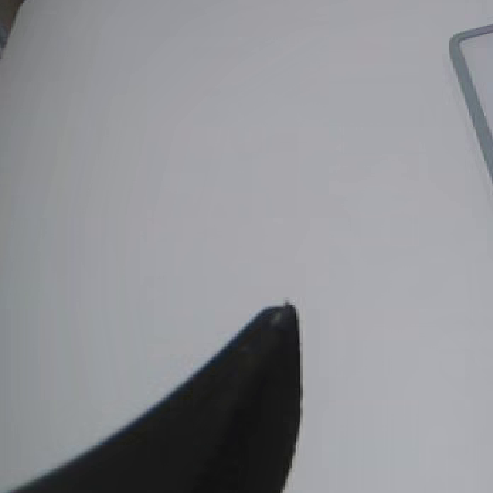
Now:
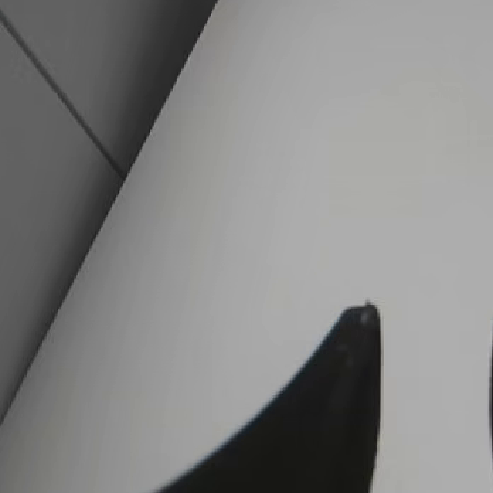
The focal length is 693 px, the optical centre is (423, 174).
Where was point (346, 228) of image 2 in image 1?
[172, 309]
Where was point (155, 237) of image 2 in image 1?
out of view
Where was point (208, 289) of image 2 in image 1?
[26, 414]
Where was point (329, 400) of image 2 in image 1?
on the gripper
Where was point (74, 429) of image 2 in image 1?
out of view
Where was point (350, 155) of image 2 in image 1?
[164, 230]
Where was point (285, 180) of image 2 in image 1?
[95, 273]
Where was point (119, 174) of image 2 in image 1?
out of view
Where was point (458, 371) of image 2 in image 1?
[316, 427]
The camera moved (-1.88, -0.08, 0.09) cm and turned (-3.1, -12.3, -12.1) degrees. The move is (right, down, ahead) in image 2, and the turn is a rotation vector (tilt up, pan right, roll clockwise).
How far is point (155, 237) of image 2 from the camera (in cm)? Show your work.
Match in image 1: out of view, so can't triangulate
Depth by eye ≈ 45.3 cm
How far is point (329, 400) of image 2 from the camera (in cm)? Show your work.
Match in image 1: it moves with the camera, so can't triangulate
Depth by eye ≈ 8.6 cm
